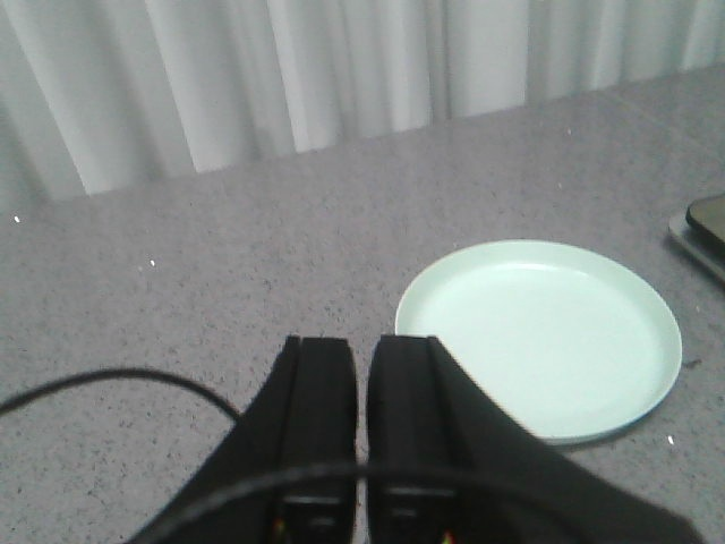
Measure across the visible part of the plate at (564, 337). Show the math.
Real span ~ 18.3 cm
Edge pixels: (450, 255), (655, 406)
Apparent span = sqrt((655 - 450)**2 + (406 - 255)**2) = 255 px
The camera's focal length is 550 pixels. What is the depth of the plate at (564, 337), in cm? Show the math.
Depth = focal length * real span / apparent span = 550 * 18.3 / 255 = 39.5 cm
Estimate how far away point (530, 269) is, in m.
0.449
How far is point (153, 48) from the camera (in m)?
0.627
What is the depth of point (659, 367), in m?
0.354
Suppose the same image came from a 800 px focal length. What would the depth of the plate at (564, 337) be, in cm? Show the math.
Depth = focal length * real span / apparent span = 800 * 18.3 / 255 = 57.4 cm
